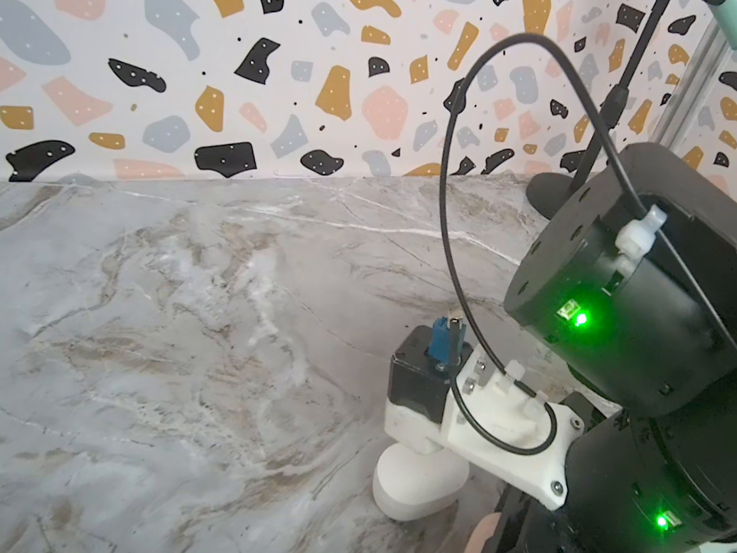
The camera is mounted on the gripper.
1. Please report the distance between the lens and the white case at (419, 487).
296 mm
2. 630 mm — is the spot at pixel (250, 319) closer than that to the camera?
yes
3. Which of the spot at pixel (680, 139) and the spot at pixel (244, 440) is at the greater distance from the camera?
the spot at pixel (680, 139)
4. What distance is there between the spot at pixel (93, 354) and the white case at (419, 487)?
224 mm
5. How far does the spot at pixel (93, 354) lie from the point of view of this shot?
365 mm
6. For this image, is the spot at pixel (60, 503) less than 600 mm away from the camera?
yes
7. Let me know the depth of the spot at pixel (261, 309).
418 mm
